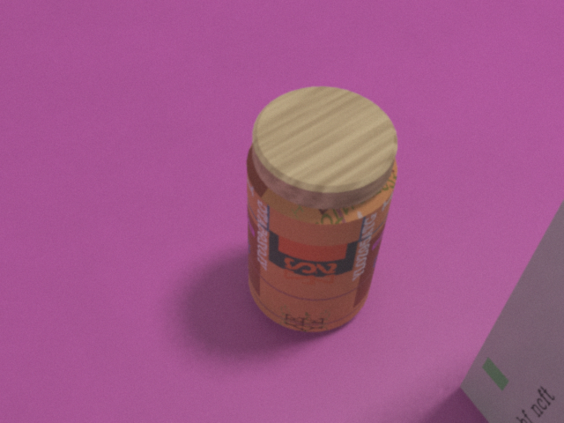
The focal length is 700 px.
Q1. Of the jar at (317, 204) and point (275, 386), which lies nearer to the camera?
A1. The jar at (317, 204)

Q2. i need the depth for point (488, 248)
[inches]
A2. 16.5 inches

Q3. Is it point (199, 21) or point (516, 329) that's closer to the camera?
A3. Point (516, 329)

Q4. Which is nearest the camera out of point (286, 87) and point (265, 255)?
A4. Point (265, 255)

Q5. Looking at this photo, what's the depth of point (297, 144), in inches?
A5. 11.8 inches

